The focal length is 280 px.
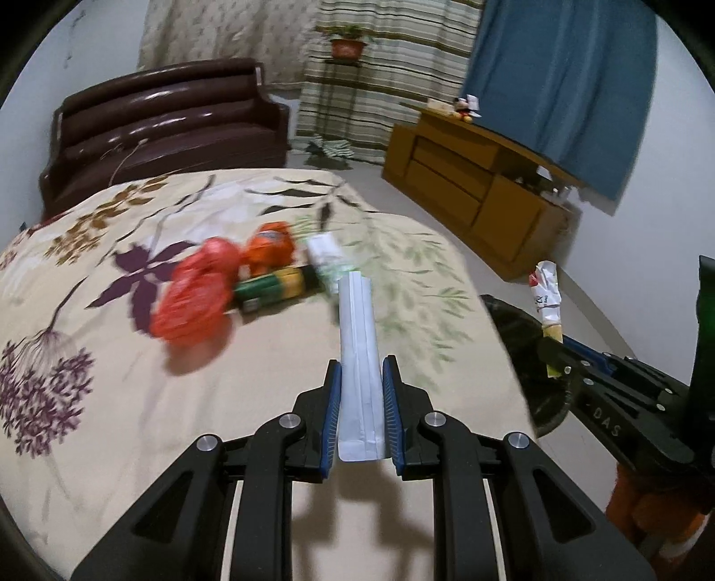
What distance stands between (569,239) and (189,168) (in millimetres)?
2506

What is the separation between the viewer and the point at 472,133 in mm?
1225

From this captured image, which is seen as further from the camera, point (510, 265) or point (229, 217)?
point (510, 265)

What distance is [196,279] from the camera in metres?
0.156

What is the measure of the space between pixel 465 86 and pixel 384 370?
237.8 cm

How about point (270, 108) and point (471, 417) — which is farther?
point (270, 108)

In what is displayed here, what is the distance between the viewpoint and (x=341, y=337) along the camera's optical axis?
131mm

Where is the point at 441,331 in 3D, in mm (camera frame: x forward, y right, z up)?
(216, 65, -25)

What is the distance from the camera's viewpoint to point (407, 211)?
1731mm

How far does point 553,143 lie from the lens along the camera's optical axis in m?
1.225

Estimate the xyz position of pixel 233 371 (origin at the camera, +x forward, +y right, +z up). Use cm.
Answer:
(16.0, -8.3, -4.6)

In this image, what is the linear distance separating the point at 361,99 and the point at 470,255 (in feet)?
5.389

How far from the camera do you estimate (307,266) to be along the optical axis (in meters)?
0.217

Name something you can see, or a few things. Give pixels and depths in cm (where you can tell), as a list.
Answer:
- flowered tablecloth (111,402)
- long white paper pouch (357,340): 12.6 cm
- orange packet (270,245): 20.6 cm

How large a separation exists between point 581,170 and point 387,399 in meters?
1.877

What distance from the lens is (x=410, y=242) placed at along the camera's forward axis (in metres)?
0.301

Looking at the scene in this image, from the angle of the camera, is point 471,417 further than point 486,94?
No

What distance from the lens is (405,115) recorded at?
1970mm
